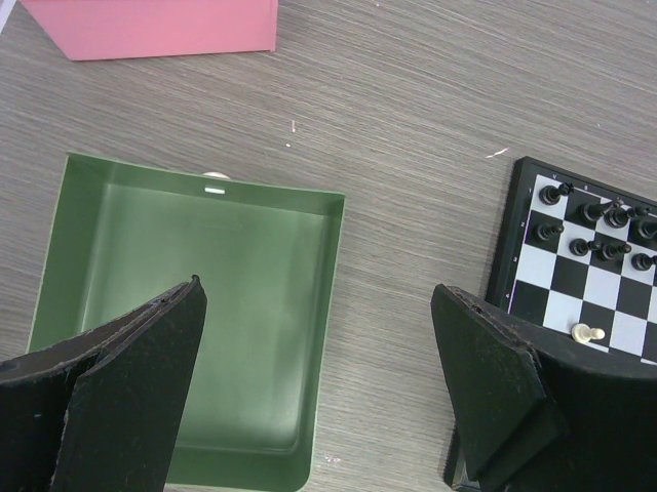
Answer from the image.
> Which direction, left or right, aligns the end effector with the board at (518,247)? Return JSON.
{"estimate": "right"}
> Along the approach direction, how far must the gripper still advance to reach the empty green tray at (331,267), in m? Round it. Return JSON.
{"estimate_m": 0.10}
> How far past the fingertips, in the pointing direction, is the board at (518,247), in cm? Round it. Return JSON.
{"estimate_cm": 13}
